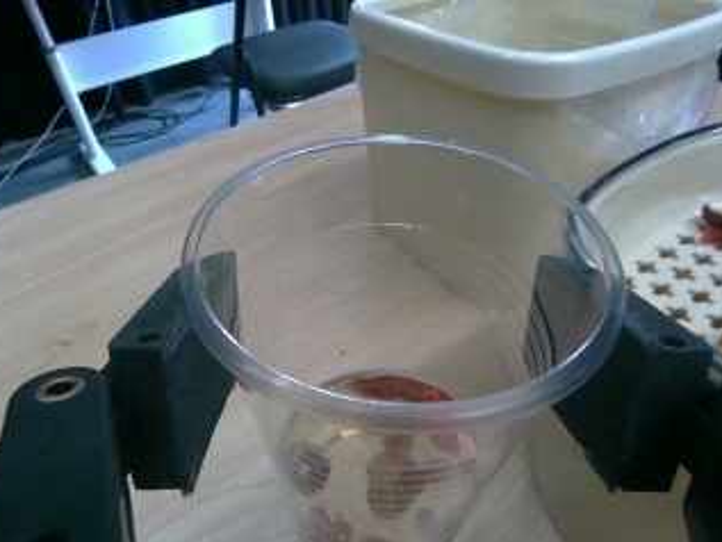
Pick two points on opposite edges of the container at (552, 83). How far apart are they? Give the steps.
Physical size ≈ 18.7 cm
Opposite edges: (363, 96), (711, 96)
Size in pixels = 711 − 363 = 348 px
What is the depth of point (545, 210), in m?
0.097
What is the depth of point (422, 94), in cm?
26.1
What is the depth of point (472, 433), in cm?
6.5
